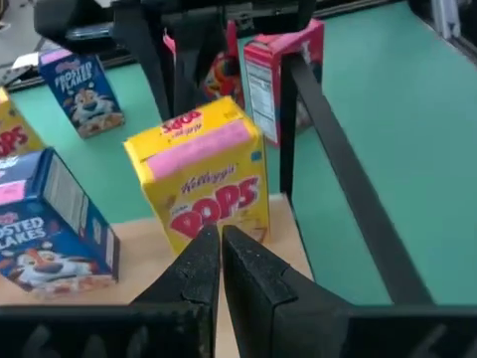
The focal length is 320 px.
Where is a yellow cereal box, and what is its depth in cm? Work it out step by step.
Location: (198, 155)
Opposite edges: (152, 207), (264, 159)
Size in pixels = √((264 − 152)² + (207 − 159)²) = 122 px
Physical size ≈ 6.7 cm
Distance = focal length × physical size / size in pixels = 320 × 6.7 / 122 = 17.6 cm
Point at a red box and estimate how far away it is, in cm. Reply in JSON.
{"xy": [263, 51], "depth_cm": 30.2}
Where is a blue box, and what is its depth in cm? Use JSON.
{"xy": [12, 209], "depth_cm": 18.6}
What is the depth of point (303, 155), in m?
0.362
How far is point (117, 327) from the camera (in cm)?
3.5
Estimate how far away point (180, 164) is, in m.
0.166
